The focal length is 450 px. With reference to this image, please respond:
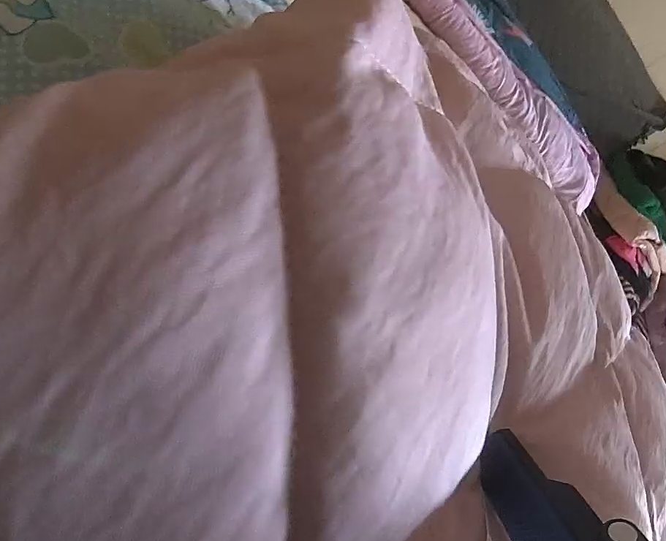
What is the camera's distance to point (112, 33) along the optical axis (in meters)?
0.158

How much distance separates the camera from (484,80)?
34.63 inches

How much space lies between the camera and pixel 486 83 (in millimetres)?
882

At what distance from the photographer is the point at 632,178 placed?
145.2cm

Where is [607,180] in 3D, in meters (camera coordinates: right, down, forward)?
(1.085, -0.376, 1.514)

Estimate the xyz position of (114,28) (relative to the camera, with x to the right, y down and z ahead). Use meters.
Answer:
(-0.092, -0.110, 0.161)

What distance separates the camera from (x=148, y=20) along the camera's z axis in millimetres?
180

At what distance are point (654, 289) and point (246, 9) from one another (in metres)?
1.688

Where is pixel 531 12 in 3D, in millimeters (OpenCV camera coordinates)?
(746, -964, 1351)

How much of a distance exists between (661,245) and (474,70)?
1.022 metres

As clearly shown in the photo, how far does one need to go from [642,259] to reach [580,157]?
61.2cm

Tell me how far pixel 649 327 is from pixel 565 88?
0.966 m

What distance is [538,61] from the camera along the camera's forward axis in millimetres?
976

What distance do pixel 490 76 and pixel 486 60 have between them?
3.7 cm

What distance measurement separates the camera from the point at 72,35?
0.141m

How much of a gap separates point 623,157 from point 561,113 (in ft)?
2.807

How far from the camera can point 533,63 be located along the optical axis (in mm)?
956

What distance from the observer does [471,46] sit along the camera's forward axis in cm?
84.8
